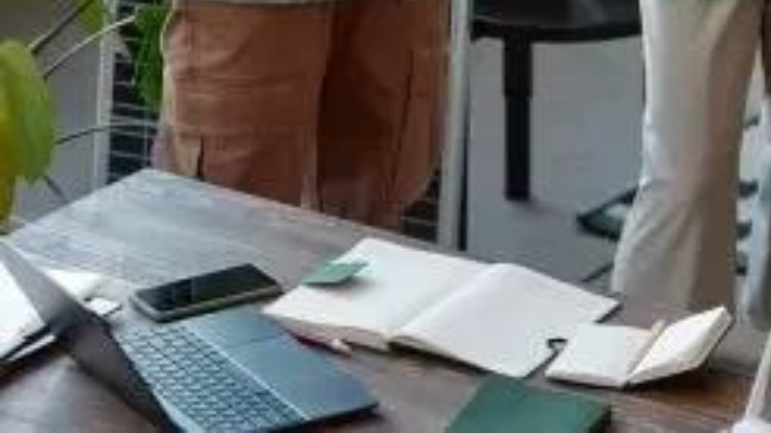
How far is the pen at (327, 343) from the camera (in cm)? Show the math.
Edge pixels: (296, 334), (351, 353)
Physical span across the line of sight ~ 5.5 cm
Span in pixels = sqrt((351 - 296)**2 + (353 - 334)**2) = 58 px
Focal length ~ 5560 px
Distance = focal length * physical span / span in pixels = 5560 * 5.5 / 58 = 527.2 cm
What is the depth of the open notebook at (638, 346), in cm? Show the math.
Edge pixels: (550, 362), (724, 338)
Physical span across the line of sight ~ 16.2 cm
Span in pixels = sqrt((724 - 550)**2 + (362 - 338)**2) = 176 px
Distance = focal length * physical span / span in pixels = 5560 * 16.2 / 176 = 511.8 cm
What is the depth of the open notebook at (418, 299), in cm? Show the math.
Edge pixels: (266, 310), (615, 303)
Physical span across the line of sight ~ 32.9 cm
Span in pixels = sqrt((615 - 266)**2 + (310 - 303)**2) = 349 px
Distance = focal length * physical span / span in pixels = 5560 * 32.9 / 349 = 524.1 cm
